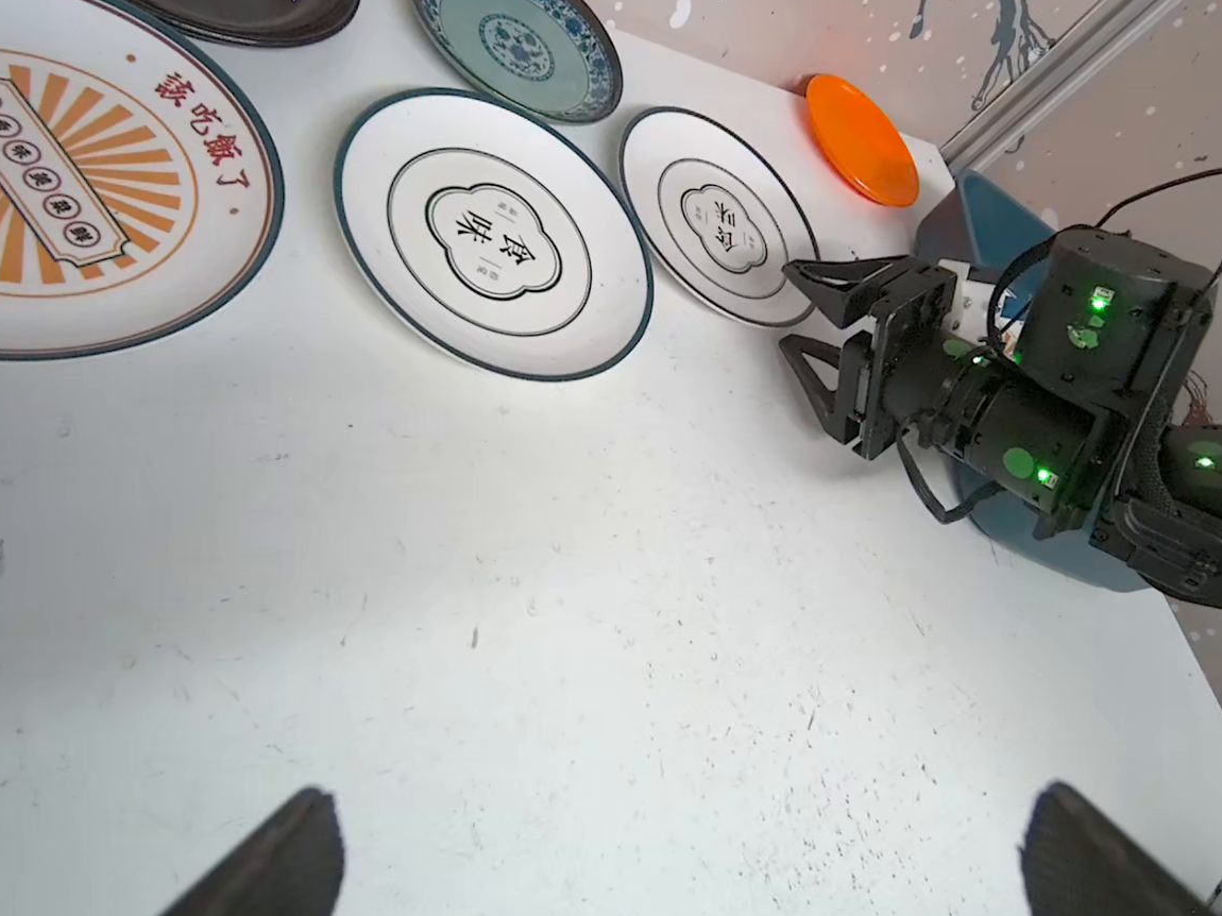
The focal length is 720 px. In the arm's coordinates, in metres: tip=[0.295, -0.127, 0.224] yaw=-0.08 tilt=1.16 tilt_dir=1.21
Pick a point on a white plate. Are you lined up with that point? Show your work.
White plate: at (489, 226)
Where the gripper would land if lowered straight down: (327, 904)
Offset right in the image ≈ 0.006 m
Offset up in the image ≈ 0.301 m
Image right, in the arm's axes = (cos(yaw), sin(yaw)) = (cos(-0.08), sin(-0.08)) = (0.997, -0.080)
Image up, in the arm's axes = (-sin(yaw), cos(yaw)) = (0.080, 0.997)
Move = offset right × image right + offset up × image up = 0.006 × (0.997, -0.080) + 0.301 × (0.080, 0.997) = (0.030, 0.300) m
Target = tip + move = (0.295, -0.127) + (0.030, 0.300) = (0.325, 0.173) m
Length of the move = √(0.030² + 0.300²) = 0.301 m
Lined up (within 0.02 m)? 0.301 ≥ 0.02, so no
